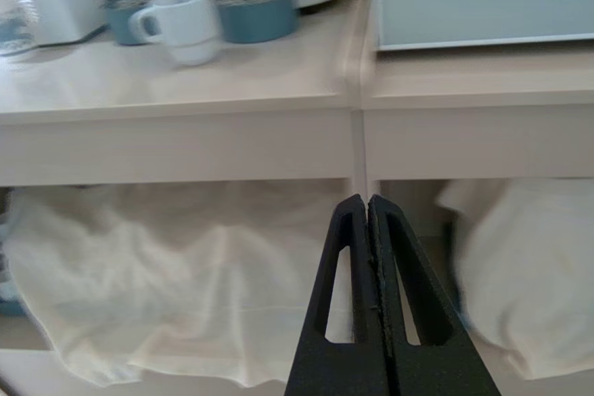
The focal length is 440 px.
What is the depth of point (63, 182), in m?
0.56
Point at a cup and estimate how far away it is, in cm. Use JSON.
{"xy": [183, 13], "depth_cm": 50.8}
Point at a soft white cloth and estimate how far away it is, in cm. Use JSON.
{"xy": [164, 269], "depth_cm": 77.9}
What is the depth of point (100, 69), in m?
0.58
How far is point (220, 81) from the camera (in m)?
0.50
